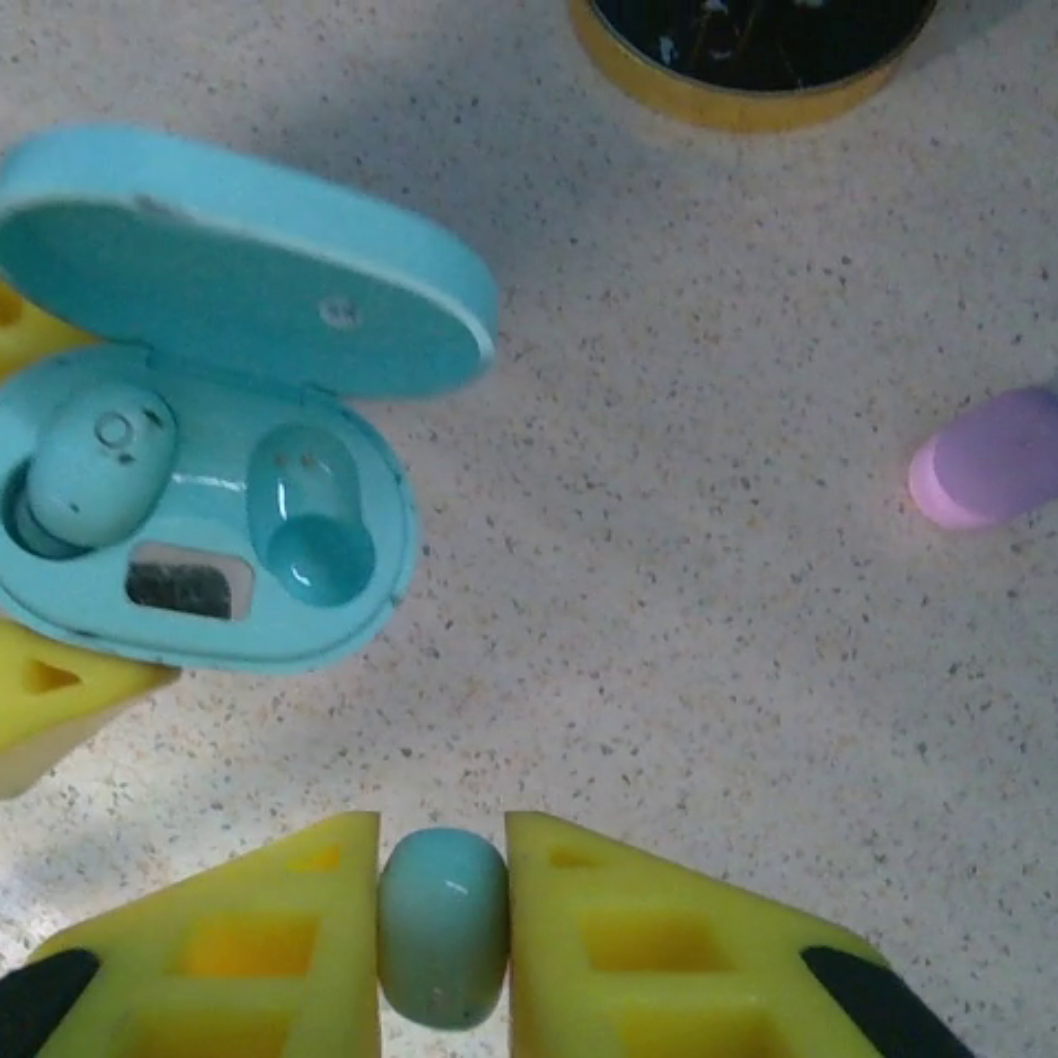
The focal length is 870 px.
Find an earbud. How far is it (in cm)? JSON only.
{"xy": [102, 463], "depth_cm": 10.1}
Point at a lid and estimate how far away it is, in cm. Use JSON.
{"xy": [210, 254], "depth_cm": 8.8}
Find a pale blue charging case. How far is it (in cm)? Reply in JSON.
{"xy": [254, 292], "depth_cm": 9.5}
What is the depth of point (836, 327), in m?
0.341
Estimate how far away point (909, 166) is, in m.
0.357
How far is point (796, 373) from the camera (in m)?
0.337
